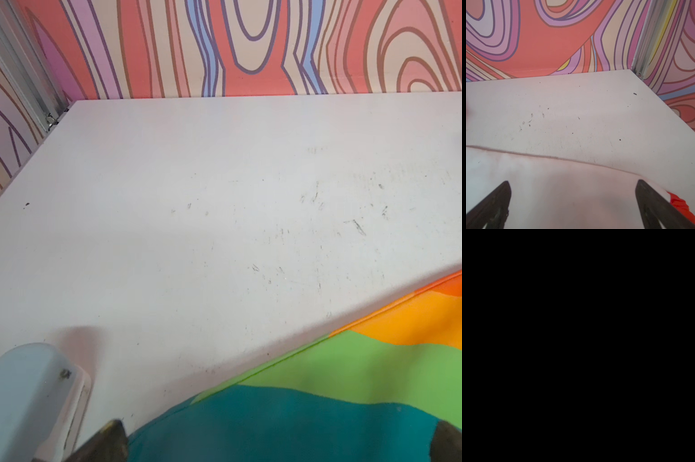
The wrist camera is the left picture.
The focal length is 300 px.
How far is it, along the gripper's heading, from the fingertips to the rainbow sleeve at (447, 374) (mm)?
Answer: 46
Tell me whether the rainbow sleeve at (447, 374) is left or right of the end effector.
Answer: right
